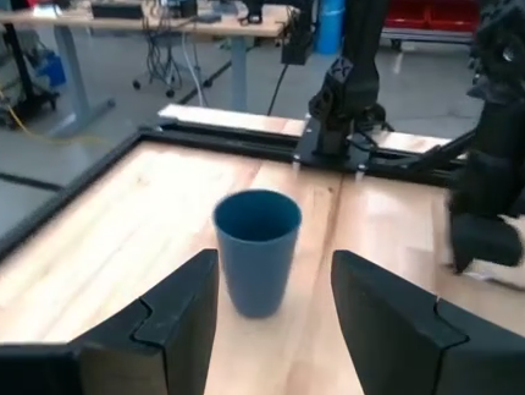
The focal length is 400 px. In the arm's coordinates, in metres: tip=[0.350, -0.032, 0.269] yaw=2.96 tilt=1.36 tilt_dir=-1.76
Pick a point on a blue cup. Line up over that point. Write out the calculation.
Blue cup: pixel (257, 250)
Where the gripper would land: below the picture
Offset right in the picture ≈ 0.010 m
Offset up in the picture ≈ 0.200 m
Picture right, in the arm's axes = (cos(yaw), sin(yaw)) = (cos(2.96), sin(2.96)) = (-0.984, 0.181)
Picture up, in the arm's axes = (-sin(yaw), cos(yaw)) = (-0.181, -0.984)
Move = offset right · picture right + offset up · picture up = 0.010 · (-0.984, 0.181) + 0.200 · (-0.181, -0.984) = (-0.046, -0.195) m
New position = tip + move = (0.350, -0.032) + (-0.046, -0.195) = (0.304, -0.227) m
Distance to move = √((-0.046)² + (-0.195)²) = 0.200 m
Already lined up (within 0.02 m)? 0.200 ≥ 0.02, so no
